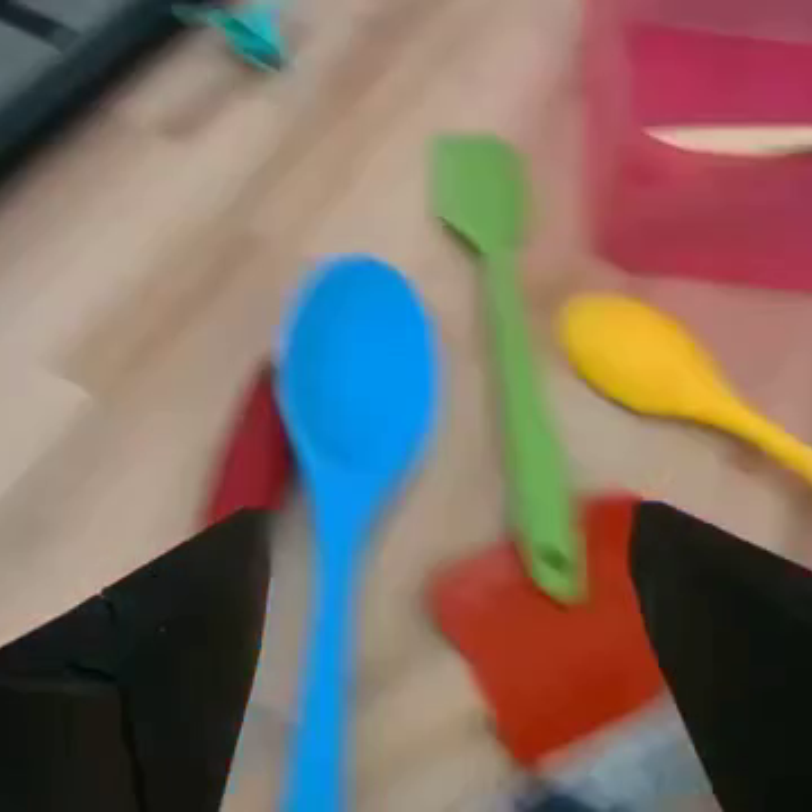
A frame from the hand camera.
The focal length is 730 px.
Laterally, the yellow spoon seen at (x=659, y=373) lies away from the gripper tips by 8.6cm to the right.
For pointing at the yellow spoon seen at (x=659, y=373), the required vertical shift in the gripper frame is down.
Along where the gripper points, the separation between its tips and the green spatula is 16.7cm.
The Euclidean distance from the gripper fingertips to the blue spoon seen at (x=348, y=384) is 14.3cm.
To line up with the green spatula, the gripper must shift right.
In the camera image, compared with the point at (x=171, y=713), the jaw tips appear higher.
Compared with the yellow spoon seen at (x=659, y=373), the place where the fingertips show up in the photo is lower.
